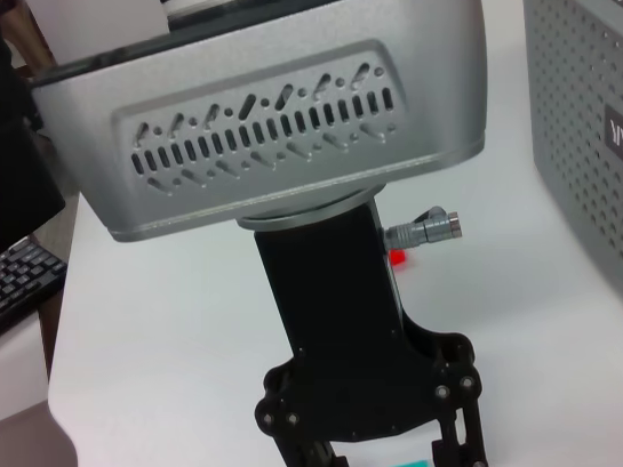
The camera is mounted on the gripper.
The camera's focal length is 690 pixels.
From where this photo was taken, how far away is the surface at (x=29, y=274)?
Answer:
Approx. 84.6 centimeters.
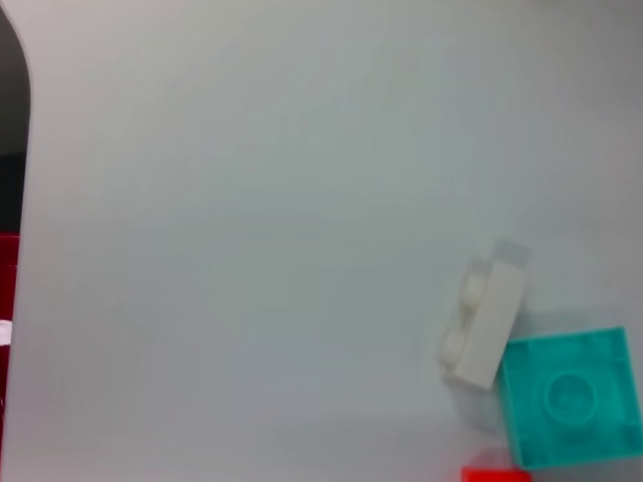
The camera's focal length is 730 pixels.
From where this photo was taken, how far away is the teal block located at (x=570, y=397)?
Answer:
Approx. 18.4 centimeters.
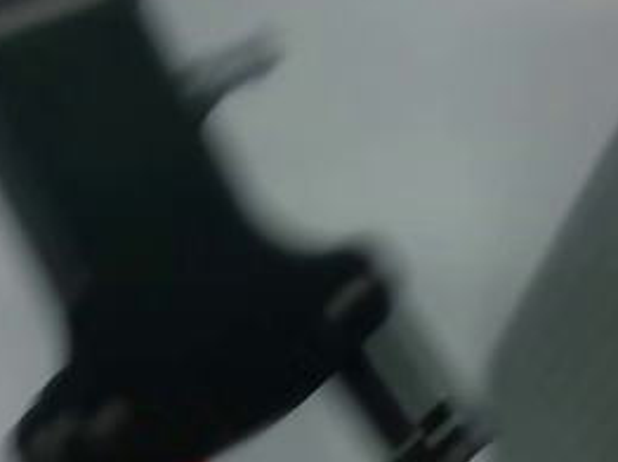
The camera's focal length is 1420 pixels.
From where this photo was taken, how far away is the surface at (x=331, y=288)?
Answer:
Approx. 28.5 centimeters.
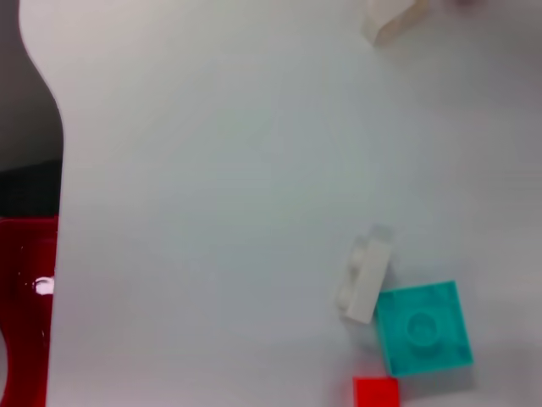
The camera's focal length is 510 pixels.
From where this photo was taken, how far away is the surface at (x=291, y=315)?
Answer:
Approx. 20.6 centimeters.
